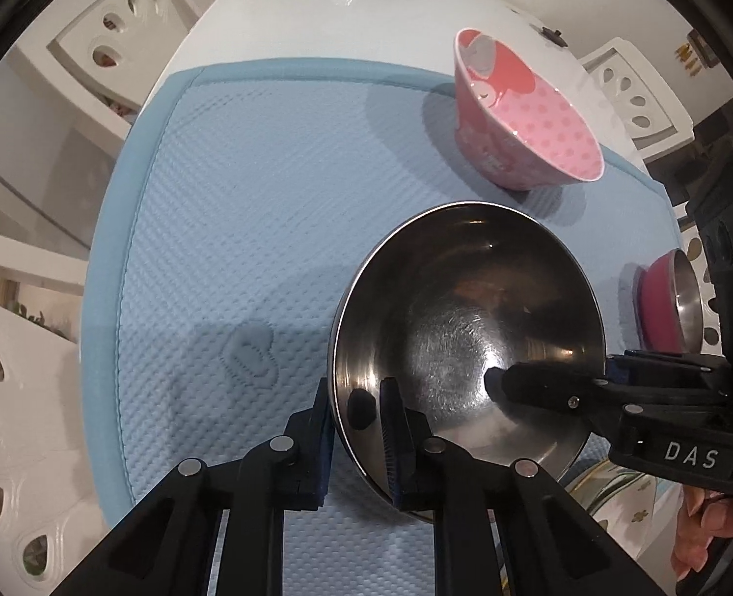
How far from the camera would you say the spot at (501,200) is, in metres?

Around 0.18 m.

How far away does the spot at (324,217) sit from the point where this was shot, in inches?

Around 6 in.

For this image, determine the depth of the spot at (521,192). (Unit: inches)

Around 8 in.

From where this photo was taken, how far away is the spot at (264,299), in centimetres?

Around 14 cm.

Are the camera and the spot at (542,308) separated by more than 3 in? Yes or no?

Yes.

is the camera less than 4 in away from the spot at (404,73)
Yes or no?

No.

